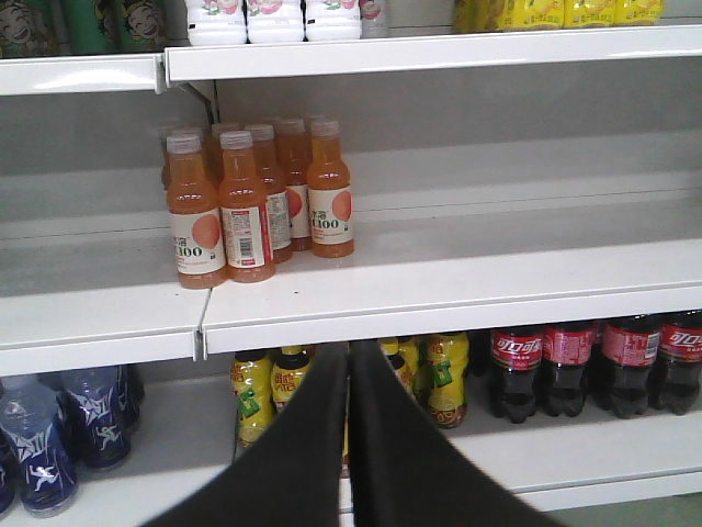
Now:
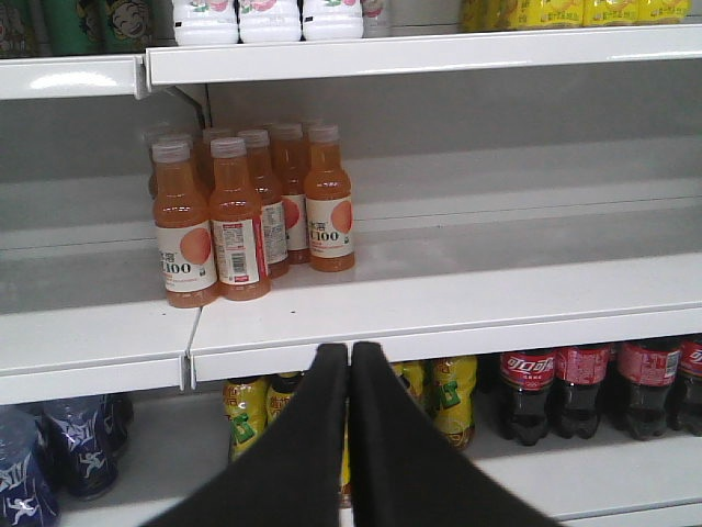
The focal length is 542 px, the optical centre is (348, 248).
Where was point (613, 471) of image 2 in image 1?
[597, 446]
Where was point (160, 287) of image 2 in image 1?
[172, 271]
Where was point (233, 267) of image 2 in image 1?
[240, 251]
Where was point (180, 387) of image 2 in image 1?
[193, 358]
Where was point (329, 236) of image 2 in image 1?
[330, 224]
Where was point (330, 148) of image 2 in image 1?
[331, 142]
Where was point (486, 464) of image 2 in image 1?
[478, 441]
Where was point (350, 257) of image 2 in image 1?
[350, 244]
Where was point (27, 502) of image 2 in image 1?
[48, 470]
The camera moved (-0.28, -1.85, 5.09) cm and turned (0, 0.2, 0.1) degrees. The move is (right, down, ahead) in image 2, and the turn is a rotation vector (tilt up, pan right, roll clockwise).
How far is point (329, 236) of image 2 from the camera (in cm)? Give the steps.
Match in image 1: (330, 224)
Lens distortion: small
Corrected for the turn = (330, 224) rotated by (0, -0.2, -0.1) degrees = (328, 224)
Disparity in y = 224 - 236 = -12 px
Pixels from centre = 224 - 248 = -24 px
Depth = (focal length · move down - pixels from centre · move ahead) / disparity = (542 · (-1.85) - (-24) · 5.09) / (-12) = (-1002.7 - (-122.16)) / (-12) = -880.54 / (-12) = 73.4 cm
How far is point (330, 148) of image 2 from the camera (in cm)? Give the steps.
Match in image 1: (331, 142)
Lens distortion: small
Corrected for the turn = (331, 142) rotated by (0, -0.2, -0.1) degrees = (329, 142)
Disparity in y = 142 - 148 = -6 px, too small to triangulate
Depth ≈ 71.7 cm
